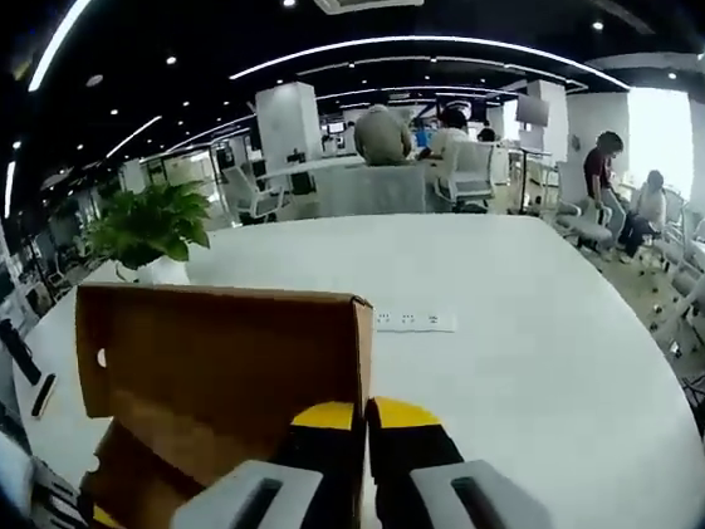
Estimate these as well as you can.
Note to self: check how much farther the spot at pixel column 226, row 235 is from the camera than the spot at pixel column 459, row 375. Answer in cm.
45.0 cm.
Is the camera closer to the spot at pixel column 341, row 114 than to the spot at pixel column 483, row 434? Return a boolean.
False
Relative to the camera, is the spot at pixel column 439, row 282 farther off than the spot at pixel column 417, row 317? Return a boolean.
True
Work out how far the spot at pixel column 456, row 473 is from the camera's viewpoint. Answer in cm.
5.1 cm.
